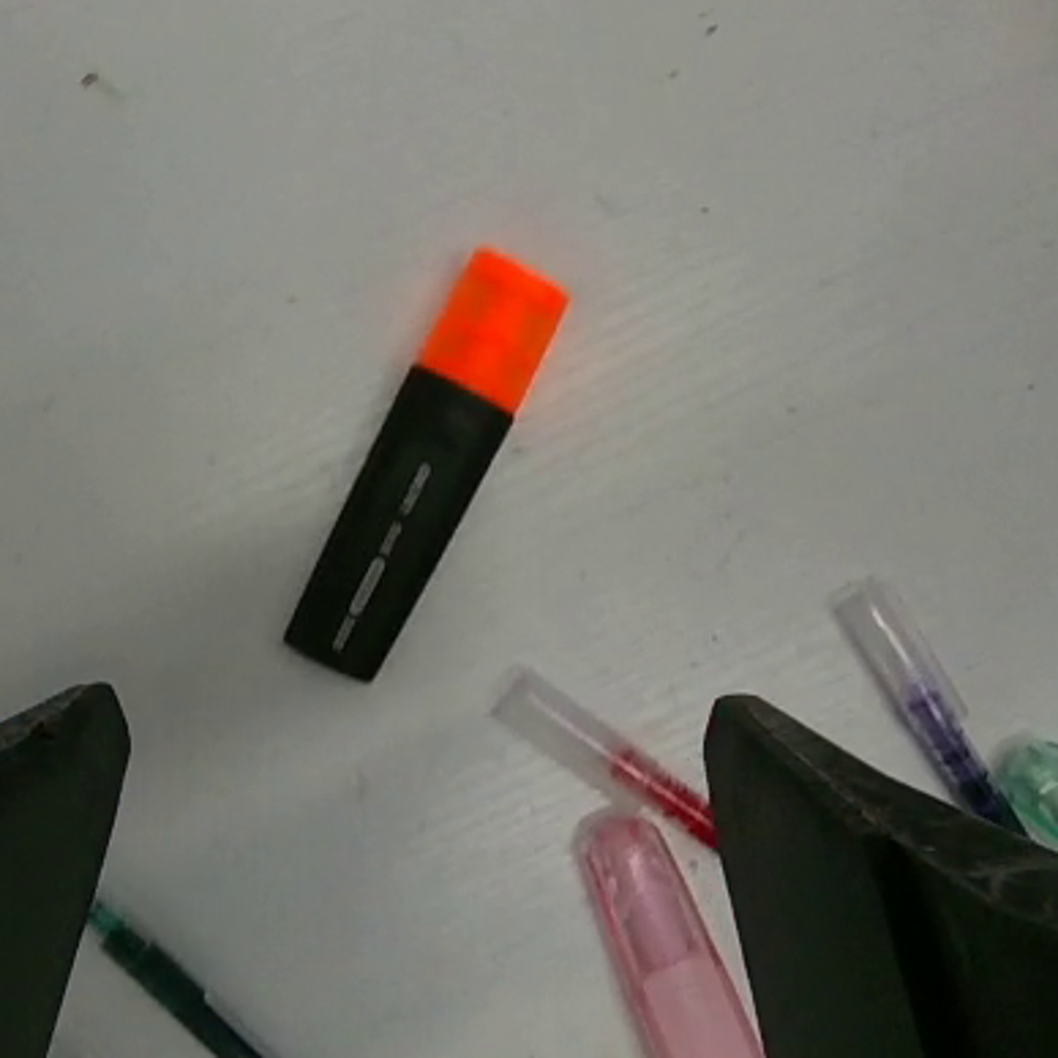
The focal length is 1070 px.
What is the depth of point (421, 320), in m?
0.262
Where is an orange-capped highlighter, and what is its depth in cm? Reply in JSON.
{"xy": [443, 434], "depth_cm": 24.7}
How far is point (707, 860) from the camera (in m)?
0.277
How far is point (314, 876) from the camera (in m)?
0.264
